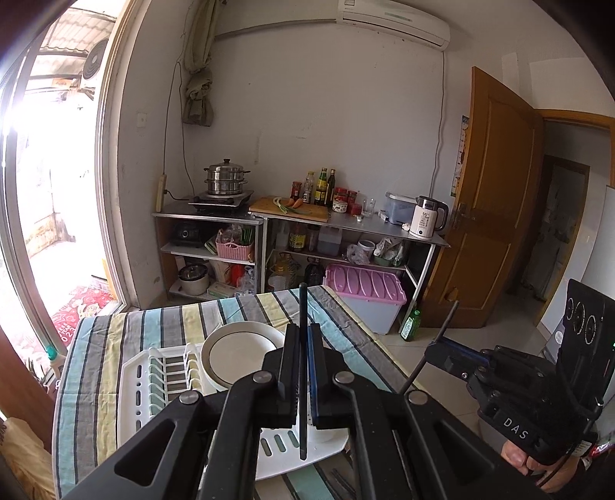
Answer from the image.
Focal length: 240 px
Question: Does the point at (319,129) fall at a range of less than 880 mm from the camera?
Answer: nope

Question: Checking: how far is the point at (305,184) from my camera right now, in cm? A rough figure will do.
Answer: about 158 cm

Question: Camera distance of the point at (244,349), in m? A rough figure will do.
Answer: about 0.39 m

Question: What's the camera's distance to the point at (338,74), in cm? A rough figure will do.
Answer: about 122 cm

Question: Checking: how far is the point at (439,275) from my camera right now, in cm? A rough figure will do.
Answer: about 145 cm

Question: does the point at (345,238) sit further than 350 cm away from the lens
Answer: nope

